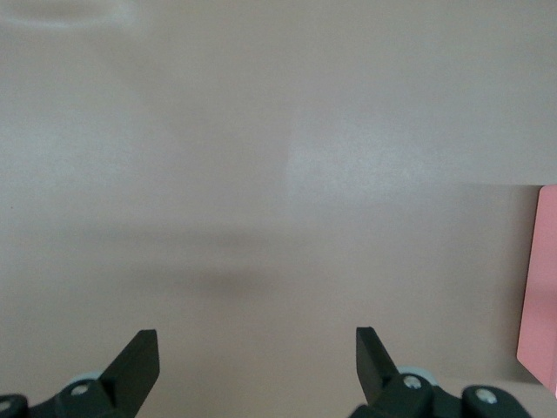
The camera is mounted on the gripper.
viewer distance to point (242, 273) - 59 centimetres
point (440, 138) camera depth - 56 centimetres
point (0, 296) depth value - 62 centimetres
point (213, 24) depth value - 57 centimetres
point (38, 186) → point (242, 273) length - 41 centimetres
point (416, 330) distance from lens - 58 centimetres
point (38, 186) range from camera - 61 centimetres
depth at point (517, 41) - 54 centimetres
